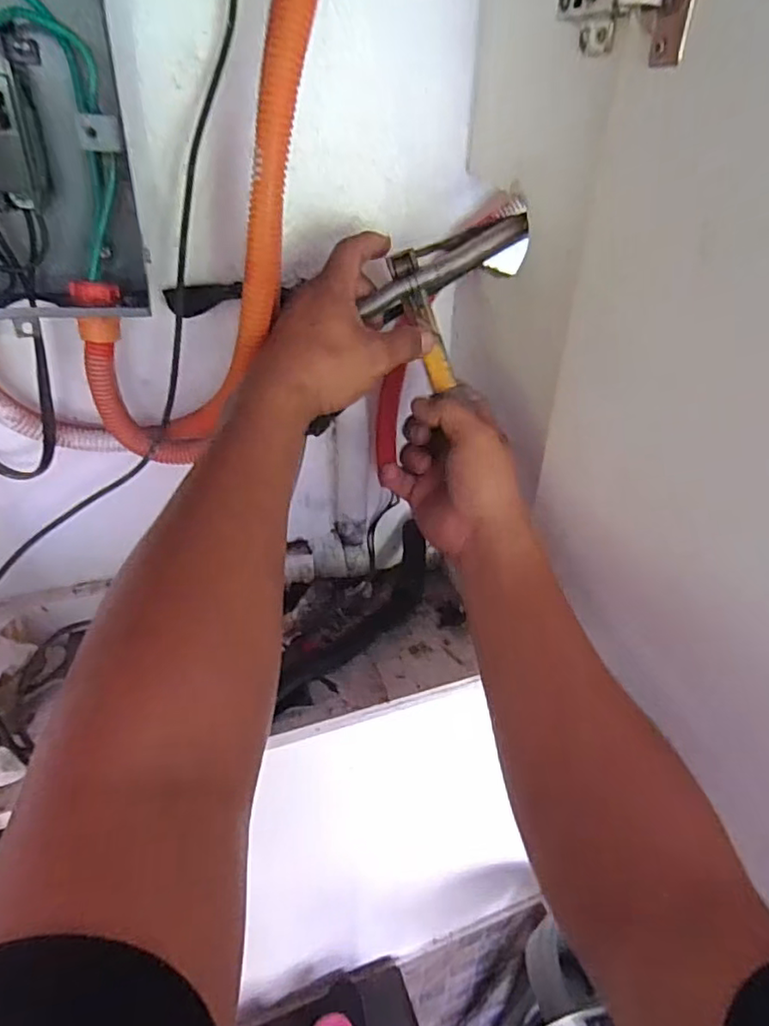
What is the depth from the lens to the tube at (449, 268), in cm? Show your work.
Edges: (357, 303), (529, 235)
Physical size across the view ≈ 13.6 cm
Apparent size = √((529 - 357)² + (303 - 235)²) = 185 px
Focal length ≈ 600 px
Distance = focal length · physical size / apparent size = 600 · 13.6 / 185 = 44.1 cm
